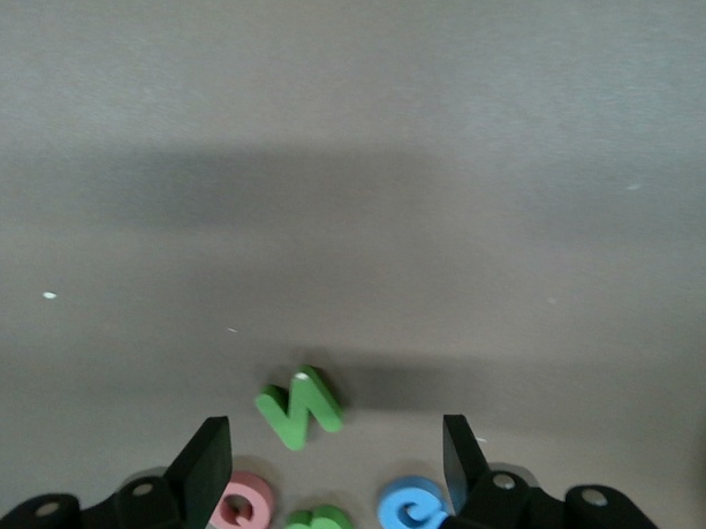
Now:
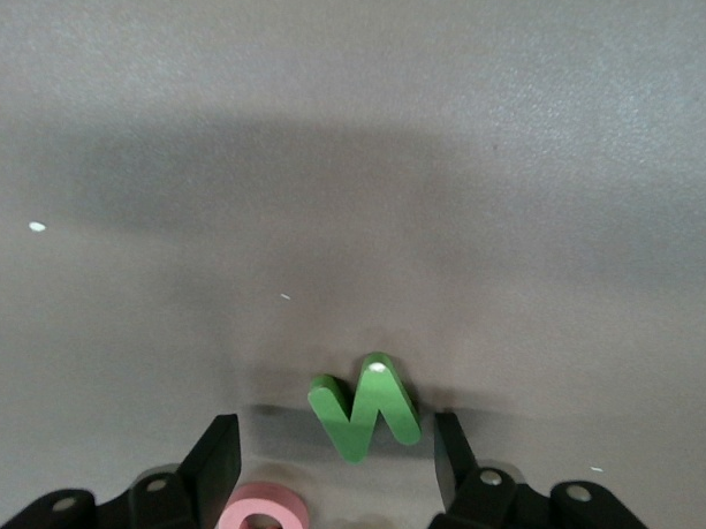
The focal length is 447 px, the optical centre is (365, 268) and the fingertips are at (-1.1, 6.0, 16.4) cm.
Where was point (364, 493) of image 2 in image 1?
[311, 472]
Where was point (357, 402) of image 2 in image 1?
[291, 403]
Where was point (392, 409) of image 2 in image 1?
[317, 407]
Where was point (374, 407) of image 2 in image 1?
[304, 406]
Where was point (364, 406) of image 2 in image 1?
[296, 406]
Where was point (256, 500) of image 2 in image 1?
[228, 484]
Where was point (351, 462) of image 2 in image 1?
[294, 448]
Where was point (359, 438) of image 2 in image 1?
[297, 430]
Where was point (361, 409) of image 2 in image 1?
[294, 408]
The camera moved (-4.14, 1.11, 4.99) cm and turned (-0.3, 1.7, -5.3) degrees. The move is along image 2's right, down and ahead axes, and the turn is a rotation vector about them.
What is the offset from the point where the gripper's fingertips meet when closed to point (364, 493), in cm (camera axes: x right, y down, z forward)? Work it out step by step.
Same point in image 1: (311, 472)
Lens distortion: small
Corrected for the turn = (311, 472) rotated by (0.3, -1.7, 5.3) degrees = (279, 464)
Disparity in x = 279 - 364 = -85 px
Pixels from centre = 279 - 365 = -86 px
Depth = (focal length * move right - pixels from centre * move ahead) / disparity = (447 * (-4.14) - (-86) * 4.99) / (-85) = (-1850.58 - (-429.14)) / (-85) = -1421.44 / (-85) = 16.7 cm
Right of the camera = (x - centre x) * depth / focal length = (364 - 365) * 16.7 / 447 = 0.0 cm
Down from the camera = (y - centre y) * depth / focal length = (493 - 268) * 16.7 / 447 = 8.4 cm
From the fingertips = (right, down, depth) - fingertips = (0.0, 8.4, 16.7) - (-1.1, 6.0, 16.4) = (1.1, 2.4, 0.3) cm
Between the fingers? no
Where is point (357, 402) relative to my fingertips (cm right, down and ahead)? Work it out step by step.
Same point in image 1: (291, 403)
Lens distortion: small
Corrected for the turn = (291, 403) rotated by (0.3, -1.7, 5.3) degrees = (265, 393)
Disparity in x = 265 - 357 = -92 px
Pixels from centre = 265 - 365 = -100 px
Depth = (focal length * move right - pixels from centre * move ahead) / disparity = (447 * (-4.14) - (-100) * 4.99) / (-92) = (-1850.58 - (-499)) / (-92) = -1351.58 / (-92) = 14.7 cm
Right of the camera = (x - centre x) * depth / focal length = (357 - 365) * 14.7 / 447 = -0.3 cm
Down from the camera = (y - centre y) * depth / focal length = (402 - 268) * 14.7 / 447 = 4.4 cm
From the fingertips = (right, down, depth) - fingertips = (-0.3, 4.4, 14.7) - (-1.1, 6.0, 16.4) = (0.8, -1.6, -1.7) cm
Between the fingers? maybe
